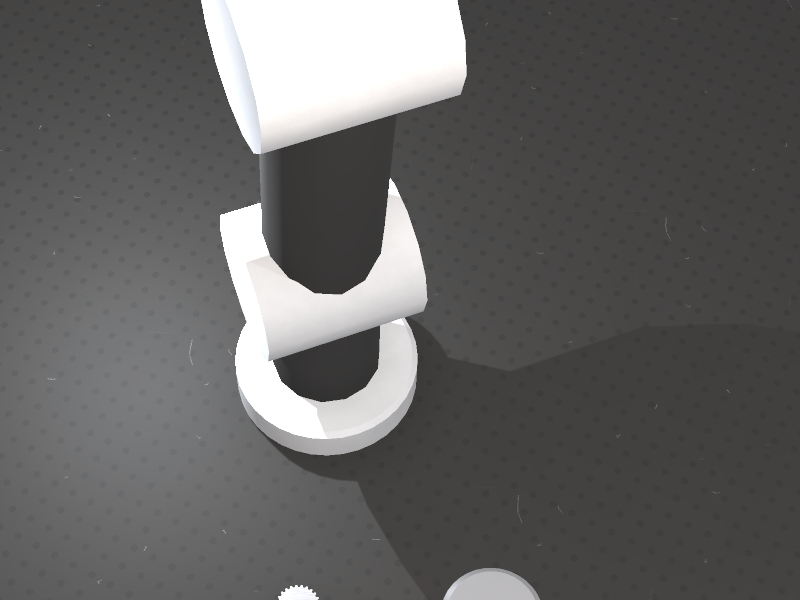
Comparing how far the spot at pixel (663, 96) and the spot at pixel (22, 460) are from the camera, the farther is the spot at pixel (663, 96).
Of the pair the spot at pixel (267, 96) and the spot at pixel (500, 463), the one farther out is the spot at pixel (500, 463).
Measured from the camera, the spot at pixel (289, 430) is 120 cm away.
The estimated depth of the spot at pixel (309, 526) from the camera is 120 cm.
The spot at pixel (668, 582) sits 118 cm from the camera.
